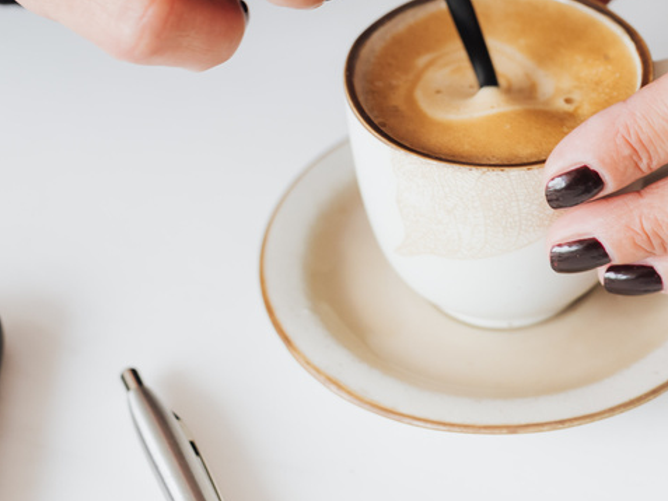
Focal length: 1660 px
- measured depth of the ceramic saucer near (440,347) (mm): 423
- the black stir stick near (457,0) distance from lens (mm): 418
